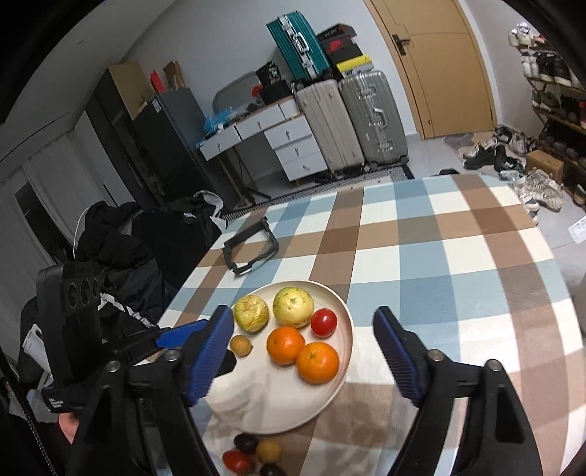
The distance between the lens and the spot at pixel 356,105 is 128 centimetres.
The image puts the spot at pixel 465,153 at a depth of 120 centimetres.
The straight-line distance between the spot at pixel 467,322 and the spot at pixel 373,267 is 15 centimetres.
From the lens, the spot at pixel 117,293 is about 56 centimetres away.
